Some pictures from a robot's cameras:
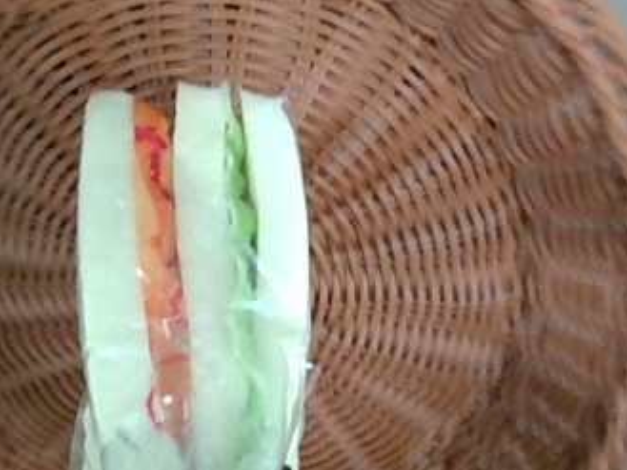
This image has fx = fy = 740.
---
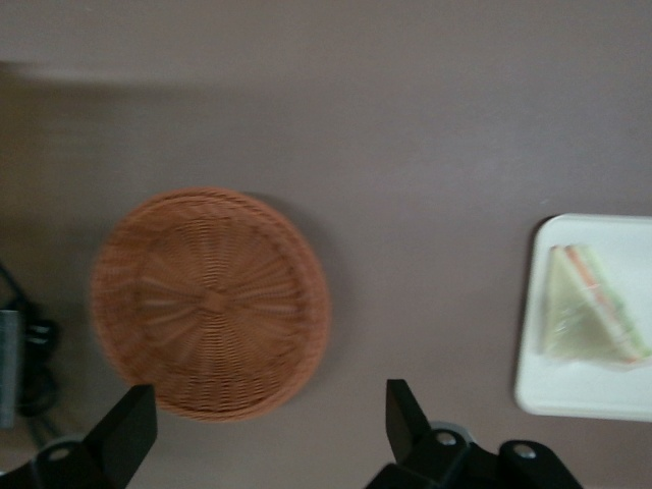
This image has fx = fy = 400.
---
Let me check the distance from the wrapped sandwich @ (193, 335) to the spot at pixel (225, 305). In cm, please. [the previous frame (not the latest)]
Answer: 0.8 cm
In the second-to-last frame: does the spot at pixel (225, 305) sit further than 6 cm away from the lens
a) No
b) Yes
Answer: b
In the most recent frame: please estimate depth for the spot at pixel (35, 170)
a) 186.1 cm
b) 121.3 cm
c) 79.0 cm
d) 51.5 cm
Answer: d
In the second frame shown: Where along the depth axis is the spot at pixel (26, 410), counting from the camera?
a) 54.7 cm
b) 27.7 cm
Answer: a
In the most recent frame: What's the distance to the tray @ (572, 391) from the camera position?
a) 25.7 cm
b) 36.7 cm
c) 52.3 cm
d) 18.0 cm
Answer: c
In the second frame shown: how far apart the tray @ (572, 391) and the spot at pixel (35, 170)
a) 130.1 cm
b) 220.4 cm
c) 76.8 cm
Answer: c
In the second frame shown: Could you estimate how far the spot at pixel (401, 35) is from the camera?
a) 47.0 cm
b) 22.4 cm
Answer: a
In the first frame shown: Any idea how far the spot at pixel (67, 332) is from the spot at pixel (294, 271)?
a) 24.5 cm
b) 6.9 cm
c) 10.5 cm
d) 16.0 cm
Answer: d
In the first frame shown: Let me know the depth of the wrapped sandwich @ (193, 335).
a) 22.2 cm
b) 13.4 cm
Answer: b
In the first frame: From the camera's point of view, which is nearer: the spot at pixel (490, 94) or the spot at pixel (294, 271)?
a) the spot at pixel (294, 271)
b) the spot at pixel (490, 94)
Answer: a
